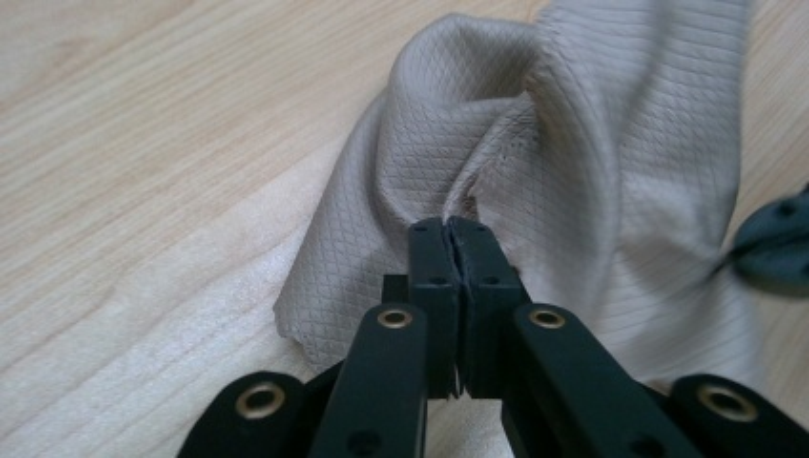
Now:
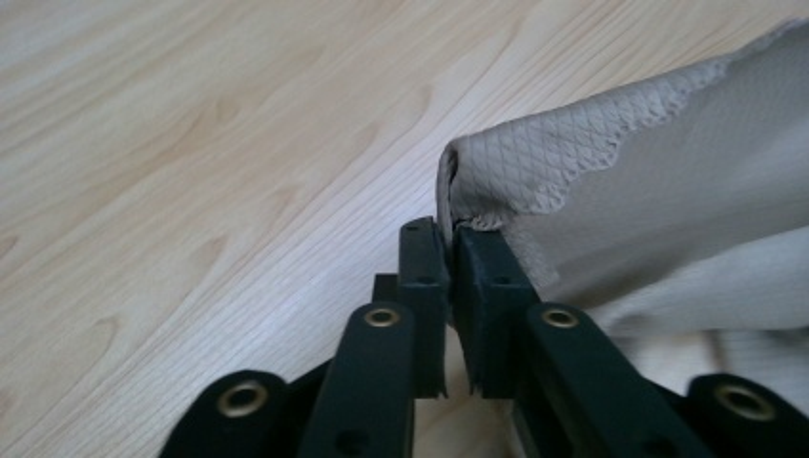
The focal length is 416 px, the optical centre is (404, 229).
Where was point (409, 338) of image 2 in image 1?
on the gripper
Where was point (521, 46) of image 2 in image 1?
out of view
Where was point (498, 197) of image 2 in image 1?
moved
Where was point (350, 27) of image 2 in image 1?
out of view
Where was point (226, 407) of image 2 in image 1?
on the gripper
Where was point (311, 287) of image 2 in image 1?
[84, 140]
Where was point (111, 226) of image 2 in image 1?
out of view
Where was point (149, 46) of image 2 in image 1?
out of view
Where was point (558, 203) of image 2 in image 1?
moved
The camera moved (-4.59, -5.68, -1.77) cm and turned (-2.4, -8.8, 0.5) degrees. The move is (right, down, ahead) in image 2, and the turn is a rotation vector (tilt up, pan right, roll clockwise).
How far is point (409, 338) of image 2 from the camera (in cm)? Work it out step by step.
In image 1: it moves with the camera, so can't triangulate
Estimated depth ≈ 6.5 cm
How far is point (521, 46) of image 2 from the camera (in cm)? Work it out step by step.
In image 1: out of view, so can't triangulate
Estimated depth ≈ 20.9 cm
